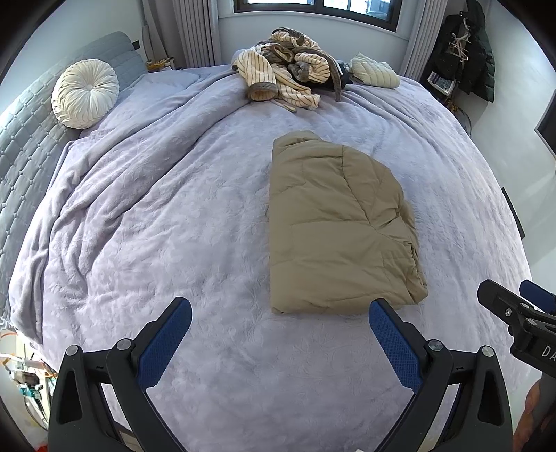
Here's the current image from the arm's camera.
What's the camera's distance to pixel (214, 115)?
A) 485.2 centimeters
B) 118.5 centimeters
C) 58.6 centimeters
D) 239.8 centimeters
C) 58.6 centimeters
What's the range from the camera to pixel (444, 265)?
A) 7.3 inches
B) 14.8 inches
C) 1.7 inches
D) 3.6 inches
B) 14.8 inches
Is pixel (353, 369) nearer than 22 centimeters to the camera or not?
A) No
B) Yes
A) No
